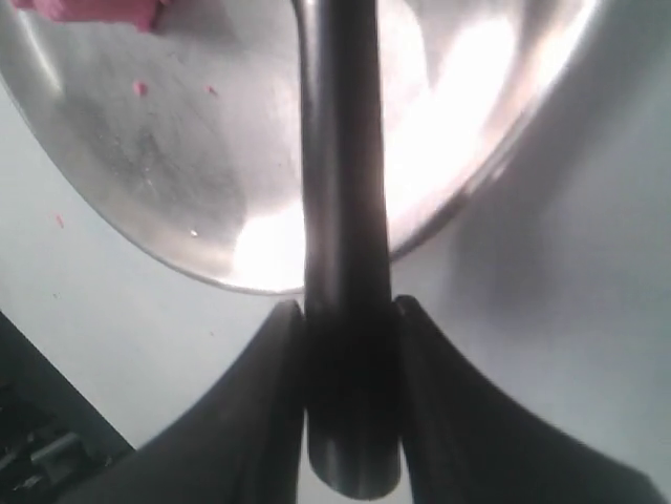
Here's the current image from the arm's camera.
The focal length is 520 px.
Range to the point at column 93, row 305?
around 29.1 centimetres
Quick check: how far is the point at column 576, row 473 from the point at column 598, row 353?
around 7.5 centimetres
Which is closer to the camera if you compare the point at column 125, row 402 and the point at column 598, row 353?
the point at column 598, row 353
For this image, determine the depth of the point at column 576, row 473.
around 6.1 centimetres
